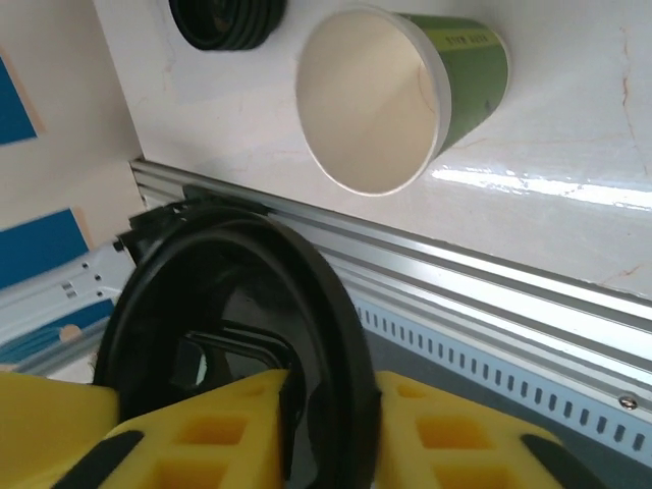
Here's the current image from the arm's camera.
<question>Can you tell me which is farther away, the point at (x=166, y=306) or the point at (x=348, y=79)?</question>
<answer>The point at (x=348, y=79)</answer>
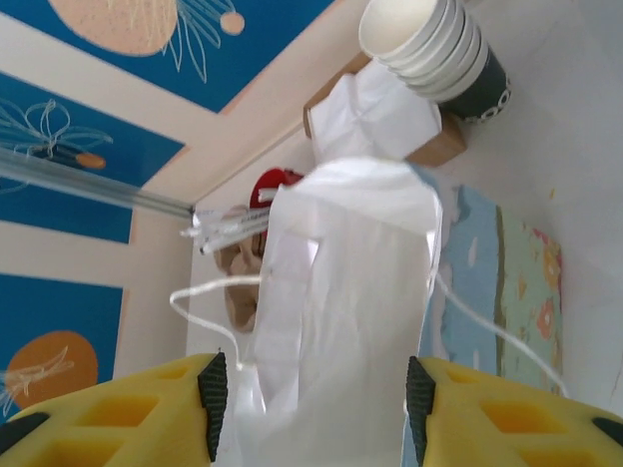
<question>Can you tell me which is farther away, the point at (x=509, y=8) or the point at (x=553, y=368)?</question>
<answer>The point at (x=509, y=8)</answer>
